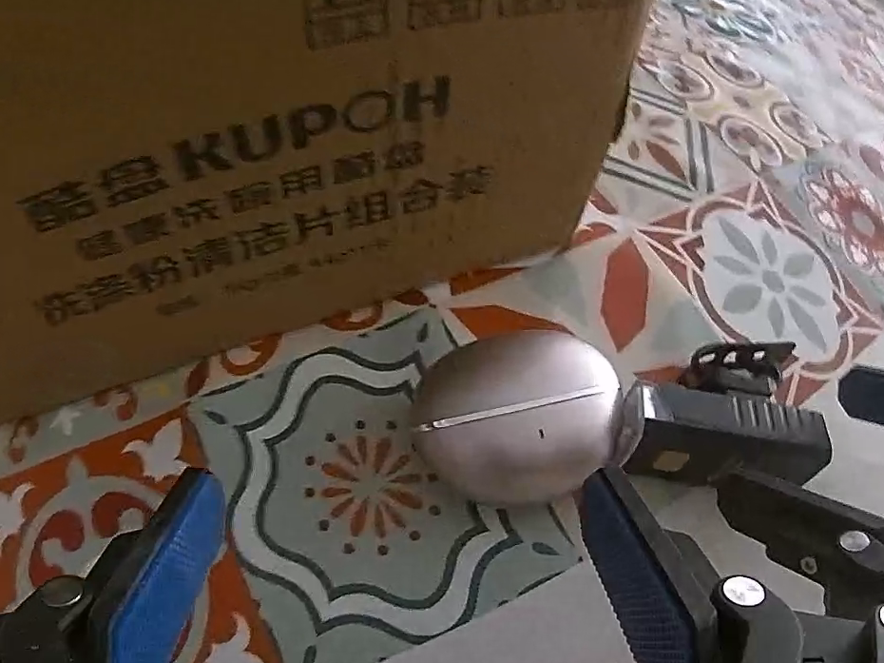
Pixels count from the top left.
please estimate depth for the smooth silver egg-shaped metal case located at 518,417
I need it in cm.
15.6 centimeters.

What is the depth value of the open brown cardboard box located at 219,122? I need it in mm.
116 millimeters.

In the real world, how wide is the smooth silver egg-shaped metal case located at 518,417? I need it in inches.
2.4 inches.

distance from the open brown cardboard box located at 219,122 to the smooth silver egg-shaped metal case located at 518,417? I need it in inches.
4.2 inches.

